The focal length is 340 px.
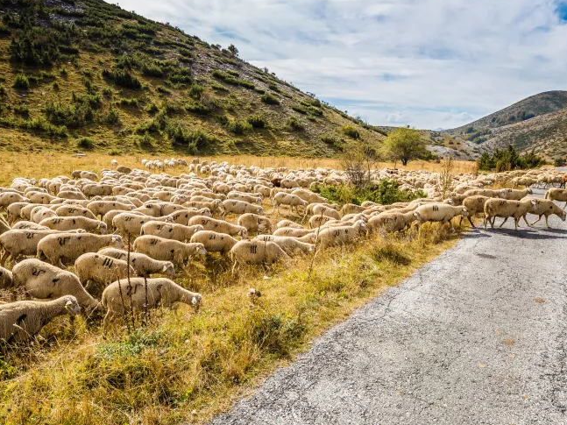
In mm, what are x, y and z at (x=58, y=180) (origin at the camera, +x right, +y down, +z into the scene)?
(-12929, -1869, 21148)

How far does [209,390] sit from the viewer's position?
4.59m

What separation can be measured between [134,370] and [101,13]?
333 ft

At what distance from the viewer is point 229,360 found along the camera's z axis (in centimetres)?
491

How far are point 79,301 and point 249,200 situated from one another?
38.3ft

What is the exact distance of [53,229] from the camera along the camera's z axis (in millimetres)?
11821

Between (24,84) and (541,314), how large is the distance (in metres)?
65.4

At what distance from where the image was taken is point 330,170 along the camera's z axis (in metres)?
33.8

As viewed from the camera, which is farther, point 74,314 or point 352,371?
point 74,314

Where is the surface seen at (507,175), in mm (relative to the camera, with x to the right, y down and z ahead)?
(22532, -3700, 31430)

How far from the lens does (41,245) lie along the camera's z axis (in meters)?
9.69

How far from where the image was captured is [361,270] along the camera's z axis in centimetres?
853

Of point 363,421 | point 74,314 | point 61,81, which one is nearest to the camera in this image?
point 363,421

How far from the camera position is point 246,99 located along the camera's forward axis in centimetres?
7063

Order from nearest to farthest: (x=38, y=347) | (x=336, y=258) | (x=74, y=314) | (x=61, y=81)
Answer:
1. (x=38, y=347)
2. (x=74, y=314)
3. (x=336, y=258)
4. (x=61, y=81)

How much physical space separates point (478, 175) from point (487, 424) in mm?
32610

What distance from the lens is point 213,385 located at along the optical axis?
465 cm

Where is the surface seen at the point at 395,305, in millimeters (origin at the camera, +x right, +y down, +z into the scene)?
(2378, 1943, 6882)

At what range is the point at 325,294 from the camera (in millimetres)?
7235

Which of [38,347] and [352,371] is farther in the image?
[38,347]

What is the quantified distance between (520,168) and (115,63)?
70435 millimetres

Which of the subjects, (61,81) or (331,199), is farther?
(61,81)

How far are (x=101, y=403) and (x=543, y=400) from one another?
5.57m
